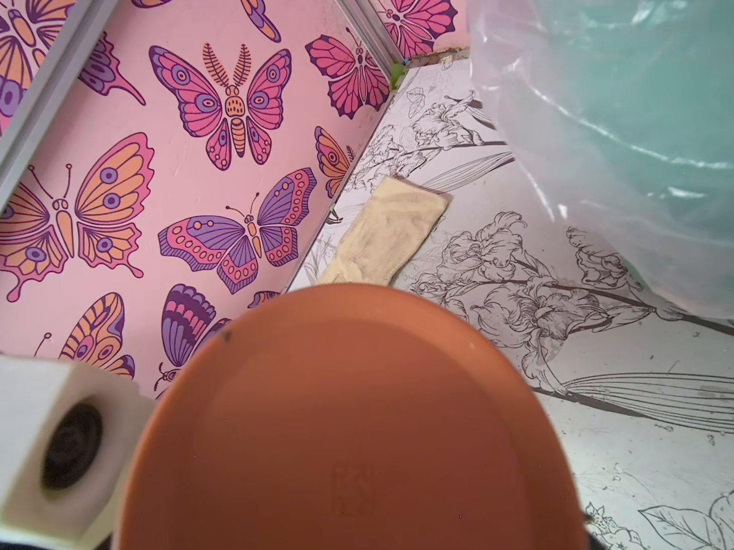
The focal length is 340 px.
### In this picture, how far from the camera is the beige cloth at pixel (399, 215) (mm)?
The estimated depth of the beige cloth at pixel (399, 215) from the camera is 484 millimeters.

### left/right distance from the fingertips to the beige cloth at pixel (399, 215)
Give it in mm.
Laterally, the beige cloth at pixel (399, 215) lies away from the gripper tips by 73 millimeters right.

### pointing at the smooth brown lid at pixel (349, 467): required horizontal and vertical move
Give it in mm.
Aligning the claw with the smooth brown lid at pixel (349, 467) in the gripper's frame takes 0 millimeters right and 31 millimeters up.

